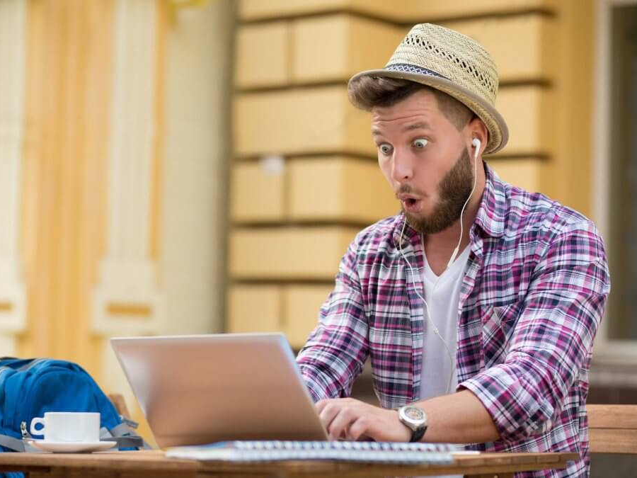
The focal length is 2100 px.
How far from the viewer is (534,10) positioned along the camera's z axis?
38.3 feet

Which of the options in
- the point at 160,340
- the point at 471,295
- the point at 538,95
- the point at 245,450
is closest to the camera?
the point at 245,450

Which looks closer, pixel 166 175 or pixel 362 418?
pixel 362 418

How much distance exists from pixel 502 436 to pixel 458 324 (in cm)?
73

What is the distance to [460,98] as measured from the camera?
196 inches

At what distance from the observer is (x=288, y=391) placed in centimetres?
370

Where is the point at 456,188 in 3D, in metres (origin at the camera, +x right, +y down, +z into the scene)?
(0.33, -0.12, 5.00)

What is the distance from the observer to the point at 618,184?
1232cm

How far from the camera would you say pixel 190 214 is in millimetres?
12899

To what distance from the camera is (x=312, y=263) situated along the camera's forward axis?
12.3 metres

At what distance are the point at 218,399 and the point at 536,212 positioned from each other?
133 centimetres

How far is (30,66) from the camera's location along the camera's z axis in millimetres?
11715

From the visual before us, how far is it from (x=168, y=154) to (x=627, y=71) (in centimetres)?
277

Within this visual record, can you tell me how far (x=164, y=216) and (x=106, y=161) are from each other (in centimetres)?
74

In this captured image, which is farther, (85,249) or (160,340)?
(85,249)

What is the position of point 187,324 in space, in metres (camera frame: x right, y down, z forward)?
(-0.79, 0.52, 12.80)

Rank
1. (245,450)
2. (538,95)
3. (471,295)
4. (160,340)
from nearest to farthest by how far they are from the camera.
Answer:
(245,450) → (160,340) → (471,295) → (538,95)

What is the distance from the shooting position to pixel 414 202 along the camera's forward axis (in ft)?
16.5

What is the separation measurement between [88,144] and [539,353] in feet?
25.8

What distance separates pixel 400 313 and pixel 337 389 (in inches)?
9.9

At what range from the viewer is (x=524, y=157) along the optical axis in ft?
38.5

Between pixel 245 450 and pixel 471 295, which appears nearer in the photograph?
pixel 245 450

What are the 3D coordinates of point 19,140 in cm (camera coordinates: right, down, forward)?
(-167, -55, 1173)
